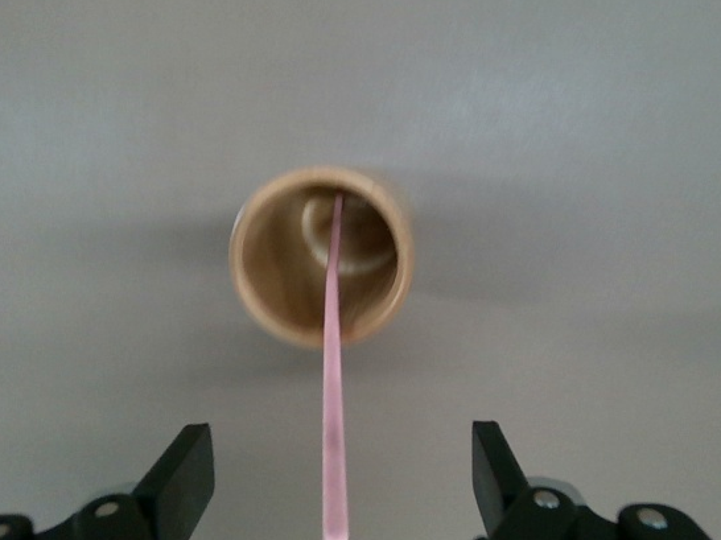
**Gripper vs the pale pink chopstick near 336,503 in the camera picture: move up or move down to point straight at it?**
Down

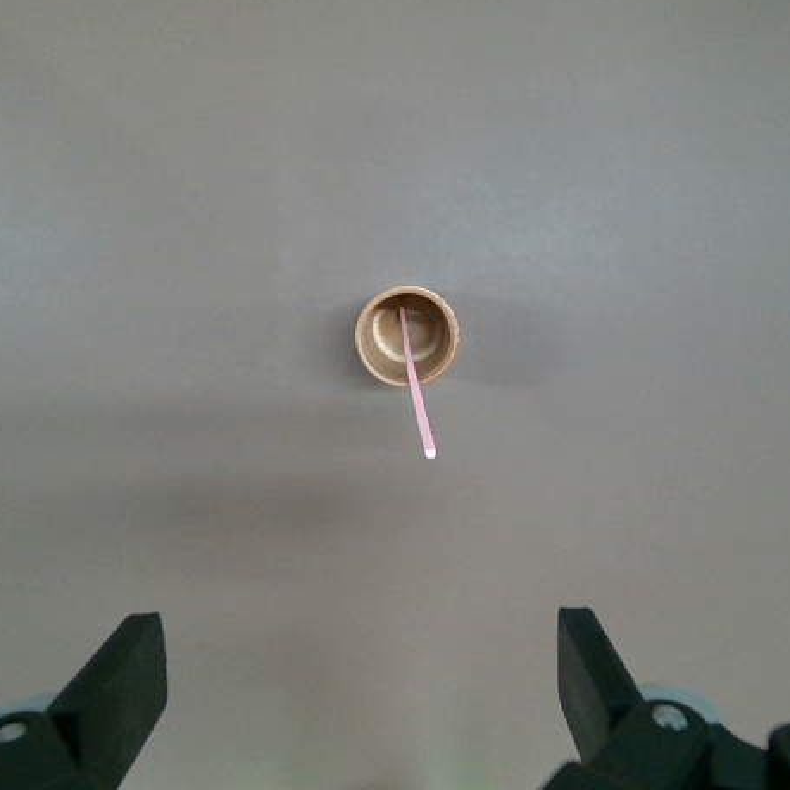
**Gripper vs the pale pink chopstick near 411,371 in the camera picture: move up or move down to point straight at it?**
Up

